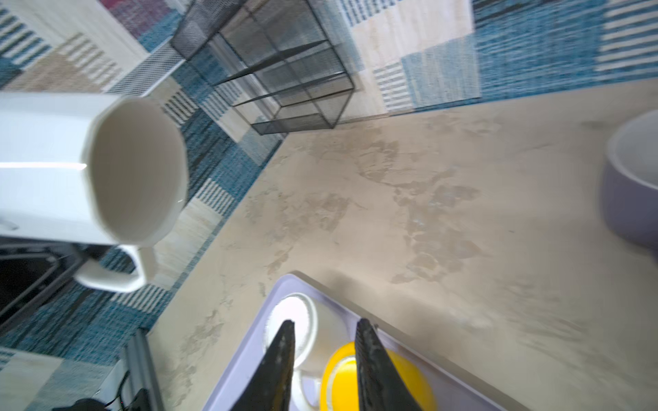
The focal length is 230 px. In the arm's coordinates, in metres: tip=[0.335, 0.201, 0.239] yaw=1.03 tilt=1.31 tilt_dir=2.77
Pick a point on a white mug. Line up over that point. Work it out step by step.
White mug: at (81, 164)
Where the gripper would land: (443, 403)
Offset right in the picture ≈ -0.069 m
Offset up in the picture ≈ 0.052 m
Picture right, in the arm's axes = (cos(yaw), sin(yaw)) = (cos(1.03), sin(1.03)) = (0.515, 0.857)
Picture up, in the arm's axes = (-sin(yaw), cos(yaw)) = (-0.857, 0.515)
Move = offset right × picture right + offset up × picture up = -0.069 × (0.515, 0.857) + 0.052 × (-0.857, 0.515) = (-0.080, -0.032) m
New position = tip + move = (0.335, 0.201) + (-0.080, -0.032) = (0.255, 0.169) m
Distance to move = √((-0.080)² + (-0.032)²) = 0.086 m
Lined up before the move (within 0.02 m)? 0.086 ≥ 0.02, so no
